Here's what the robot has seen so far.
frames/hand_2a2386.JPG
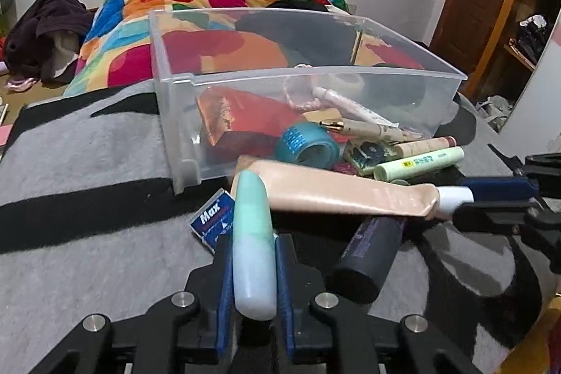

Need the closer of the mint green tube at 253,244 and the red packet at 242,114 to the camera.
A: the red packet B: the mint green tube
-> B: the mint green tube
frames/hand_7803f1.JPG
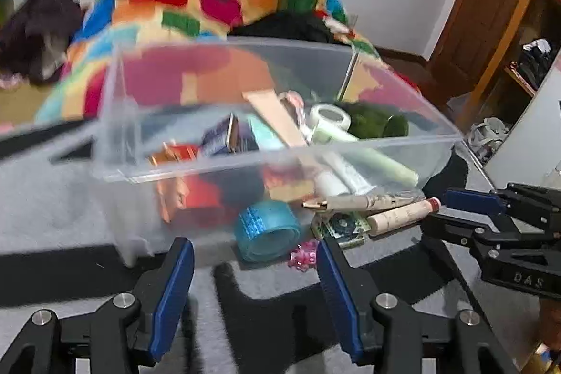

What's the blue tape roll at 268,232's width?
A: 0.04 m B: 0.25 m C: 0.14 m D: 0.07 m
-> A: 0.04 m
